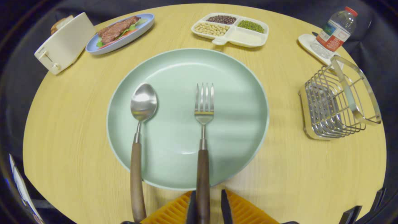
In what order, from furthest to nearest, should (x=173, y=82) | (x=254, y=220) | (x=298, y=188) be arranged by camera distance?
(x=173, y=82), (x=298, y=188), (x=254, y=220)

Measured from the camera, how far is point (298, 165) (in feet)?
0.482

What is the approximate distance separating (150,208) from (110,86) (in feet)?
0.761

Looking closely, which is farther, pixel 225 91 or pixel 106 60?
pixel 106 60

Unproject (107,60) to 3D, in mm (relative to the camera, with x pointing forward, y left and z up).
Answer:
(266, 213, 142)

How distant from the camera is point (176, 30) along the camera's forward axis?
297 mm

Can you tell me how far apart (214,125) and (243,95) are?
62mm

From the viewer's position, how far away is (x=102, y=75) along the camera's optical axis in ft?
0.803

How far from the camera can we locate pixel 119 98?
0.186m

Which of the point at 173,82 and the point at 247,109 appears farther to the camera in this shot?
the point at 173,82

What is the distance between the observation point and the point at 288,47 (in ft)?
0.857

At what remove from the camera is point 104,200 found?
137 mm

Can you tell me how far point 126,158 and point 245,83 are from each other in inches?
7.47

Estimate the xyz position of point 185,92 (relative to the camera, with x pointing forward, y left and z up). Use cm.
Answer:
(20.1, 1.8, 3.1)

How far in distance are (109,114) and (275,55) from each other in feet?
1.016

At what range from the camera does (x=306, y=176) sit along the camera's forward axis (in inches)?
5.40

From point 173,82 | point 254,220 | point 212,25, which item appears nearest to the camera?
point 254,220

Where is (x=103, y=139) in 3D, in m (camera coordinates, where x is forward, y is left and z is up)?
(0.183, 0.147, -0.040)

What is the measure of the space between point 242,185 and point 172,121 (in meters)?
0.124

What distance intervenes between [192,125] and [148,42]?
10.01 inches

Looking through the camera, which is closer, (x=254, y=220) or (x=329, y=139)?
(x=254, y=220)

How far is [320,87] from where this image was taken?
14.4 centimetres

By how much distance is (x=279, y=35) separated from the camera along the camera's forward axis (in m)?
0.288
